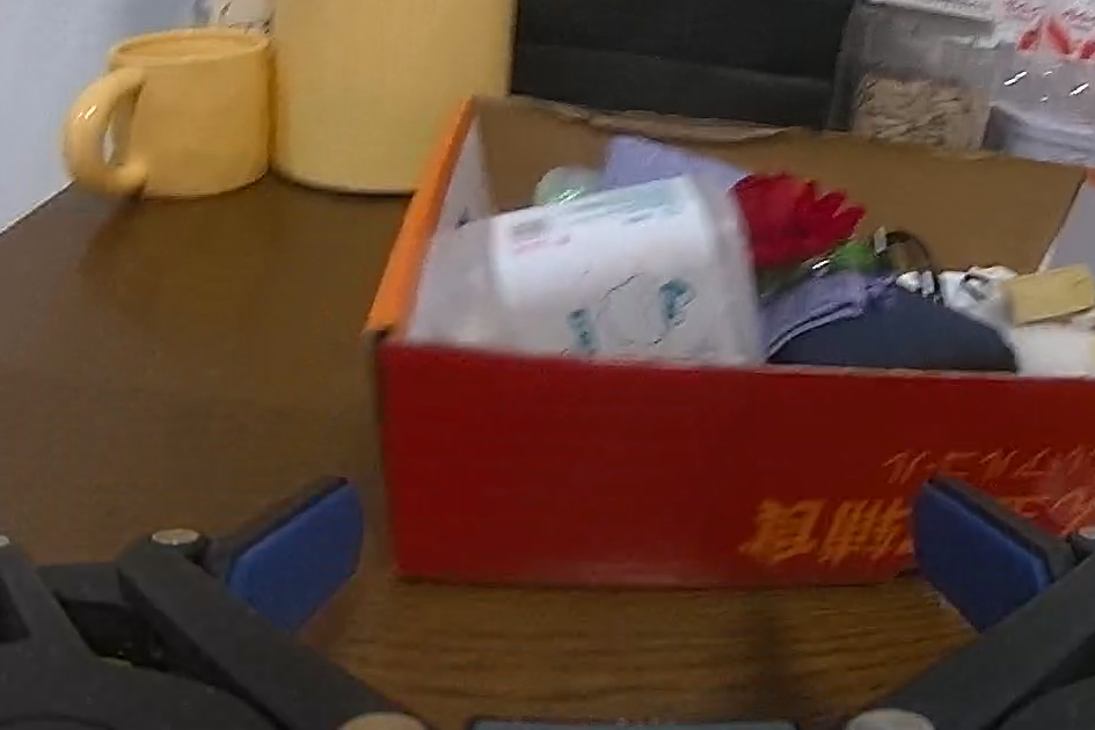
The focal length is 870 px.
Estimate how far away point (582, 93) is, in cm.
57.8
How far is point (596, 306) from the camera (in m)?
0.22
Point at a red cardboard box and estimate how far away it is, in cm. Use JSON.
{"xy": [761, 459], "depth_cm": 19.2}
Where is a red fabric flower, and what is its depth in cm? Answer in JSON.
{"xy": [802, 213], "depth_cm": 26.3}
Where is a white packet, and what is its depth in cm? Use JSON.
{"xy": [611, 265], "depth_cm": 22.1}
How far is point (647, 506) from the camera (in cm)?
19.6
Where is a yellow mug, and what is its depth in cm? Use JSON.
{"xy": [182, 126], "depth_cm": 40.0}
